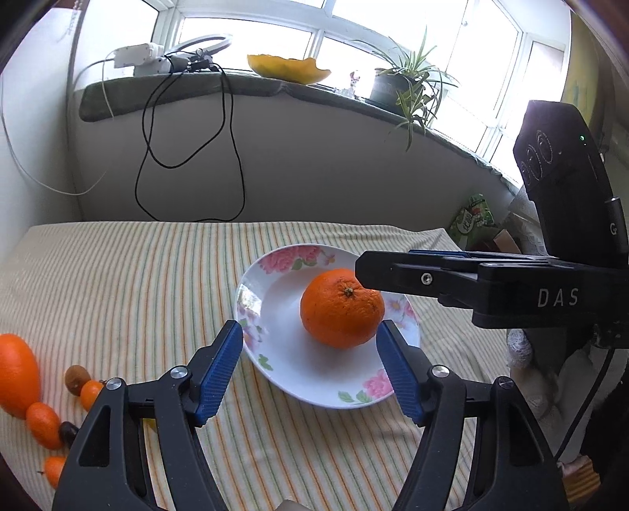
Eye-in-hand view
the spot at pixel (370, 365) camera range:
19.5 cm.
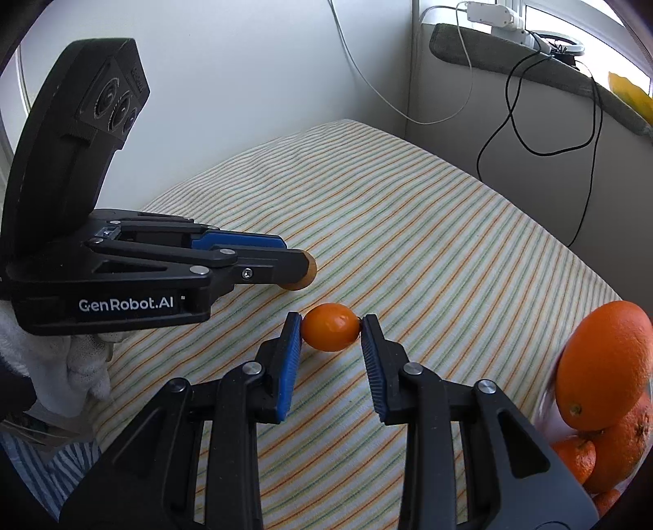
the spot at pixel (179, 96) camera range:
20.7 cm.
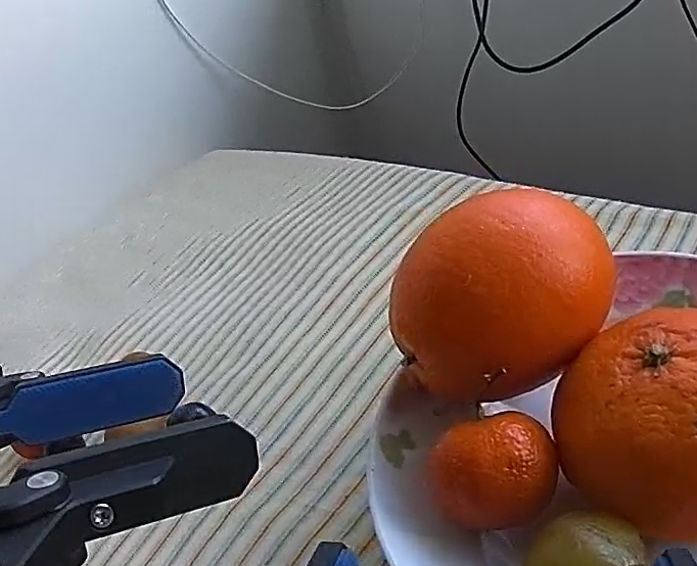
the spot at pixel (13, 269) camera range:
46.3 cm.
